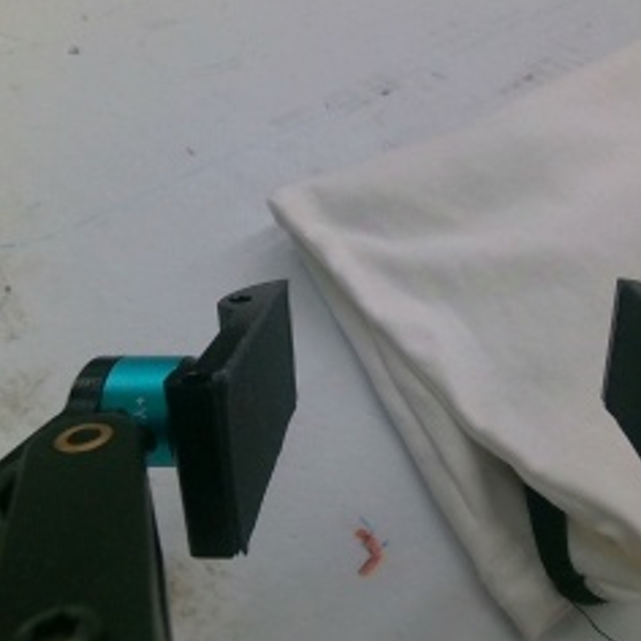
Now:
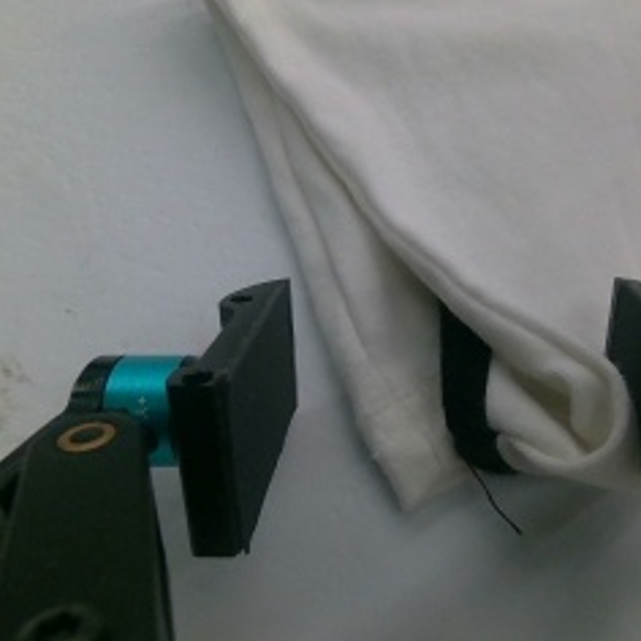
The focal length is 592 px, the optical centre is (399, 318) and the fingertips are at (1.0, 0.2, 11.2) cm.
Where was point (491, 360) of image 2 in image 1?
[567, 522]
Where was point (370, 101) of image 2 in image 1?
[438, 313]
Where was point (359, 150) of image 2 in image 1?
[439, 360]
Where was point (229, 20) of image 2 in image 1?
[302, 240]
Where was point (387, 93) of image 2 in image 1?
[450, 306]
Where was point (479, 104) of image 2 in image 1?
[520, 310]
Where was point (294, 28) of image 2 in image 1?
[369, 259]
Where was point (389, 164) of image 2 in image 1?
[462, 366]
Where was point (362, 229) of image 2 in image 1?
[455, 427]
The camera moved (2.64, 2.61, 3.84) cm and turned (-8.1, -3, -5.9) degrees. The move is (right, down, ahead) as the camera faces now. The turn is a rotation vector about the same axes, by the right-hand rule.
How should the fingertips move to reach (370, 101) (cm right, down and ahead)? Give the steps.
In image 1: (438, 313)
Lens distortion: small
With the camera's turn undone = (438, 313) rotated by (8.1, 3, 5.9) degrees = (475, 234)
Shift in y = 234 - 101 = 133 px
Pixels from centre = 234 - 318 = -84 px
Depth = (focal length * move down - pixels from centre * move ahead) / shift = (592 * 2.61 - (-84) * 3.84) / 133 = (1545.12 - (-322.56)) / 133 = 1867.68 / 133 = 14.0 cm
Right of the camera = (x - centre x) * depth / focal length = (370 - 399) * 14.0 / 592 = -0.7 cm
Down from the camera = (y - centre y) * depth / focal length = (101 - 318) * 14.0 / 592 = -5.1 cm
Offset = (right, down, depth) - fingertips = (-0.7, -5.1, 14.0) - (1.0, 0.2, 11.2) = (-1.7, -5.3, 2.8) cm
If I closed now, would that point be between the fingertips? no
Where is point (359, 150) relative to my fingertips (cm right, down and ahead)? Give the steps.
In image 1: (439, 360)
Lens distortion: small
With the camera's turn undone = (439, 360) rotated by (8.1, 3, 5.9) degrees = (470, 282)
Shift in y = 282 - 150 = 132 px
Pixels from centre = 282 - 318 = -36 px
Depth = (focal length * move down - pixels from centre * move ahead) / shift = (592 * 2.61 - (-36) * 3.84) / 132 = (1545.12 - (-138.24)) / 132 = 1683.36 / 132 = 12.8 cm
Right of the camera = (x - centre x) * depth / focal length = (359 - 399) * 12.8 / 592 = -0.9 cm
Down from the camera = (y - centre y) * depth / focal length = (150 - 318) * 12.8 / 592 = -3.6 cm
Offset = (right, down, depth) - fingertips = (-0.9, -3.6, 12.8) - (1.0, 0.2, 11.2) = (-1.9, -3.8, 1.6) cm
If I closed now, would that point be between the fingertips? no
